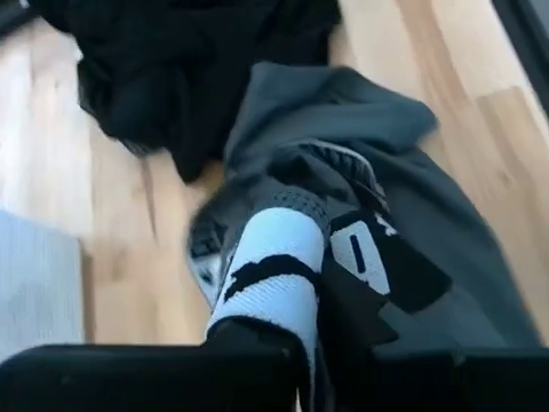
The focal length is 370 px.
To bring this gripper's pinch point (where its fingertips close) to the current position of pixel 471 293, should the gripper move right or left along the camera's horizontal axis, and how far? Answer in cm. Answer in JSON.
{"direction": "right", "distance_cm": 10.2}

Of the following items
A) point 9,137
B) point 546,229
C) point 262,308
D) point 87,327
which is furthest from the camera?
point 9,137

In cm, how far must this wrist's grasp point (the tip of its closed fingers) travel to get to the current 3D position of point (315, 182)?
11.2

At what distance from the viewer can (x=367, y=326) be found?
0.064m

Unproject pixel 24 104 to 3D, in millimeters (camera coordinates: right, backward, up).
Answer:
(-294, -433, 119)

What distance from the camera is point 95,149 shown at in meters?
0.369

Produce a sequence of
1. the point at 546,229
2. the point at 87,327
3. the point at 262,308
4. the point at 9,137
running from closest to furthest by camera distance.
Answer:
the point at 262,308, the point at 546,229, the point at 87,327, the point at 9,137

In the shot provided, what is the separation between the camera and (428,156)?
0.248 meters

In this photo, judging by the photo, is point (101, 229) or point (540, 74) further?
point (101, 229)

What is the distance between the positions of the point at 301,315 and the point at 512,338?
7.34 inches

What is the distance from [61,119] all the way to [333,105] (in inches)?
12.31

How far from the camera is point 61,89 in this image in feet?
1.360

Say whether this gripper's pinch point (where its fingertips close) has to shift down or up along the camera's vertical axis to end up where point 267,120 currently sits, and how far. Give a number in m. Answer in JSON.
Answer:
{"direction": "up", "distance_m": 0.077}

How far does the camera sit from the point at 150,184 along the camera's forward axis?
332mm

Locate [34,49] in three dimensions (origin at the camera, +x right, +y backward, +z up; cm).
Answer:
(-29.5, -45.4, 19.2)

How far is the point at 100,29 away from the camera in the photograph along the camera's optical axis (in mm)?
307

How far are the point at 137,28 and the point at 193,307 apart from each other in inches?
8.86

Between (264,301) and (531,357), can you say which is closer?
(531,357)

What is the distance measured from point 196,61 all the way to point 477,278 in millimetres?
253

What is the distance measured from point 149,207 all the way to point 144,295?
76mm

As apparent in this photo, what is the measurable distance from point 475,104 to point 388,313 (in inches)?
8.94

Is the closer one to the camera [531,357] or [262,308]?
[531,357]

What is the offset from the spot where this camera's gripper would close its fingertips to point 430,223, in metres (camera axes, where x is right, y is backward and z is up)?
(0.084, -0.115, 0.009)

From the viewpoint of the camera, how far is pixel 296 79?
24.9cm

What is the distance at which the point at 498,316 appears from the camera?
0.663 ft

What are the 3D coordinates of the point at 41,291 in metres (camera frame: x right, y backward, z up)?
(-0.180, -0.284, -0.066)

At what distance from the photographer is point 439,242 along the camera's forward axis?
0.220 meters
